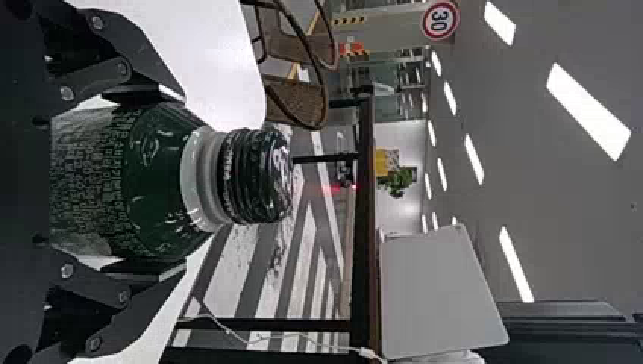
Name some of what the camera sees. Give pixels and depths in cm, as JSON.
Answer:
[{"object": "dark bottle", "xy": [163, 185], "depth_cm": 11.5}]

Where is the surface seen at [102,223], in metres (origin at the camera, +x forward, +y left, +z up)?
(0.116, 0.080, -0.015)

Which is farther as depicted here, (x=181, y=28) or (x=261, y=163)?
(x=181, y=28)

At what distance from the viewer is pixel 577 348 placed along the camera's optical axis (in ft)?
4.389

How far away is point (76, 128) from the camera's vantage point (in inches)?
4.84

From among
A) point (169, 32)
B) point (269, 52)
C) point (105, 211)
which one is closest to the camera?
point (105, 211)

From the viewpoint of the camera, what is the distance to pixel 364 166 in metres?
1.112

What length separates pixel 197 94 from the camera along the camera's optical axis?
0.312 meters

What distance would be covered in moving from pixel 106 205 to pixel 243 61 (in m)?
0.354

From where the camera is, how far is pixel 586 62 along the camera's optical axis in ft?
8.880

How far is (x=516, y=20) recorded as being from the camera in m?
3.844

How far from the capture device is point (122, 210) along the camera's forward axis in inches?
4.46

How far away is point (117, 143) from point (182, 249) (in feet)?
0.151

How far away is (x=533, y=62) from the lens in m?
3.520

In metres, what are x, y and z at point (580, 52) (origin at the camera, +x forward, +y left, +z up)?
(2.772, -2.159, 1.094)

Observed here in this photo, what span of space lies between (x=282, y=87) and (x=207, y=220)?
4.641 ft

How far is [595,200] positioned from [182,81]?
336.1cm

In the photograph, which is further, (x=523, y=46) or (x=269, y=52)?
(x=523, y=46)
